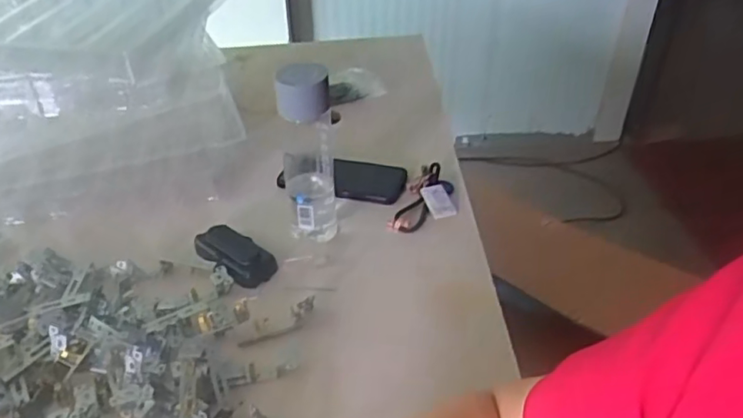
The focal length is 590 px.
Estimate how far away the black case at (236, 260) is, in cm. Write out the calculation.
Opposite edges: (203, 232), (269, 280)
Actual span ≈ 9.3 cm
Apparent span = √((269 - 203)² + (280 - 232)²) = 82 px
Depth = focal length × actual span / apparent span = 590 × 9.3 / 82 = 66.9 cm
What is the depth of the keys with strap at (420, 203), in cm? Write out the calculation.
Opposite edges: (440, 164), (398, 232)
Actual span ≈ 10.0 cm
Apparent span = √((440 - 398)² + (232 - 164)²) = 80 px
Depth = focal length × actual span / apparent span = 590 × 10.0 / 80 = 73.8 cm
